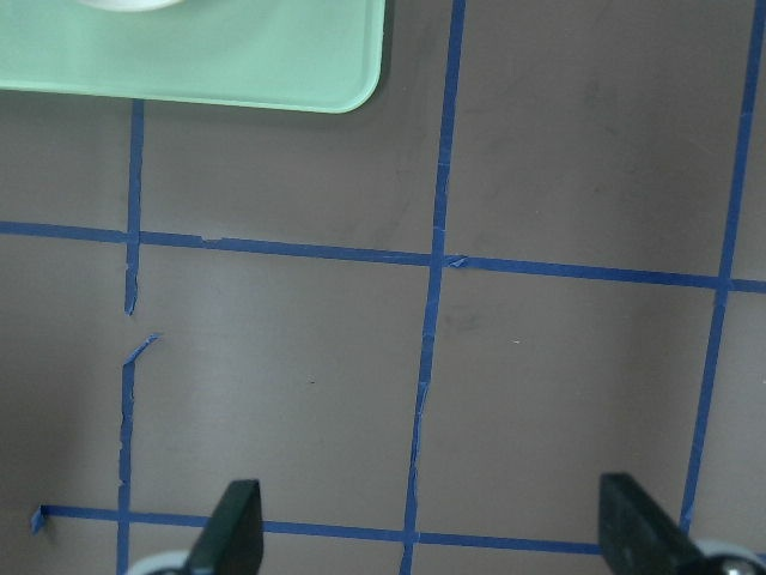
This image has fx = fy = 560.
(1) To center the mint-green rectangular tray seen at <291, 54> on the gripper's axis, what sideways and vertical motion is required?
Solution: 3.4 inches left / 8.2 inches up
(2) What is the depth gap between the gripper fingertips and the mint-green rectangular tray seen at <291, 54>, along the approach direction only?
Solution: around 11.3 inches
